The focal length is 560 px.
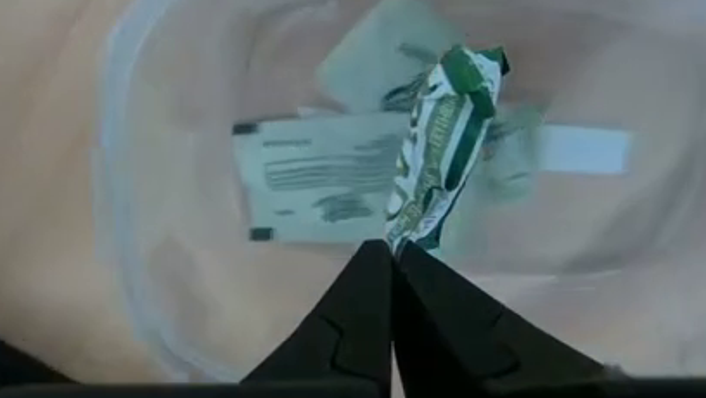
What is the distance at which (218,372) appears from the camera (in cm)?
18.8

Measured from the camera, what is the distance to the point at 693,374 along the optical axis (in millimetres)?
180

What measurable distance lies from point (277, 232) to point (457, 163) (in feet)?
0.206

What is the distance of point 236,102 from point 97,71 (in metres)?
0.037

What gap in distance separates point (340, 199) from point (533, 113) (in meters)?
0.054

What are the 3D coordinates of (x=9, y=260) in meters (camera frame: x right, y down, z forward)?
(-0.108, 0.019, 0.172)

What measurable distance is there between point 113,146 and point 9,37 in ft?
0.123

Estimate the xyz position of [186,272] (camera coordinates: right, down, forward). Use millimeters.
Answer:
(-51, 22, 170)

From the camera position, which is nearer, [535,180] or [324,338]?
[324,338]

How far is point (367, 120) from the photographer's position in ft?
0.462

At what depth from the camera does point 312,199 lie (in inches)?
6.00

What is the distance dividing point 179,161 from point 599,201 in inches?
4.48

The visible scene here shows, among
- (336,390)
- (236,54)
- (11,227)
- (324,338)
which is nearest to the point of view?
(336,390)

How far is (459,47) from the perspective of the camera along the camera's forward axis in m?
0.119

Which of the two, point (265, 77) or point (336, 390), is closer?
point (336, 390)

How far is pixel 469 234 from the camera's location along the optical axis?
157 mm

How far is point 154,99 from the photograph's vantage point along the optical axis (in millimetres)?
143

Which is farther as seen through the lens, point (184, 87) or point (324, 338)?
point (184, 87)

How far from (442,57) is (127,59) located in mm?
79

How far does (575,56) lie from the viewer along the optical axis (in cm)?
13.3

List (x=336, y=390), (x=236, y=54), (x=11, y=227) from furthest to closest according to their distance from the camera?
(x=11, y=227), (x=236, y=54), (x=336, y=390)

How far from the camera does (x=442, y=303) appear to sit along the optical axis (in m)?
0.079

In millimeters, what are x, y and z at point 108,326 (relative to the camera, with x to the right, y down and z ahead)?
(-80, 41, 183)
